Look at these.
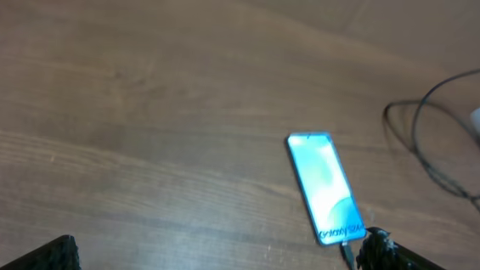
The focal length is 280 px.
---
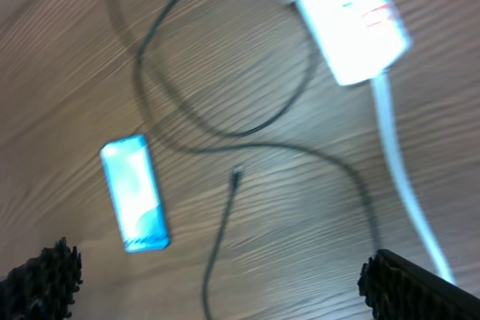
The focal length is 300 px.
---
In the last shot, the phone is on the left.
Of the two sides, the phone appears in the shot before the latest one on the right.
